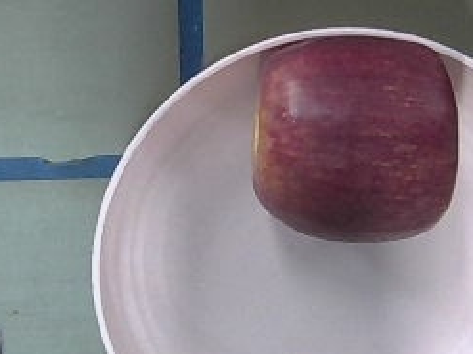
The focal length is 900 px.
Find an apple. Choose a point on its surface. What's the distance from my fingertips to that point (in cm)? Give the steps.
Where the fingertips would meet: pixel (270, 351), depth ≈ 15.9 cm
Apple: pixel (357, 110), depth ≈ 29.2 cm
Ahead = object depth - fingertip depth = 29.2 - 15.9 = 13.3 cm
Right of the fingertips ≈ 3.8 cm
Down from the fingertips ≈ -4.7 cm
Distance = √(ahead² + right² + down²) = √(13.3² + 3.8² + (-4.7)²) = 14.6 cm
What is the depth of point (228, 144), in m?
0.363
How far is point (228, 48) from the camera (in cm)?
36.5
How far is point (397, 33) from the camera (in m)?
0.335
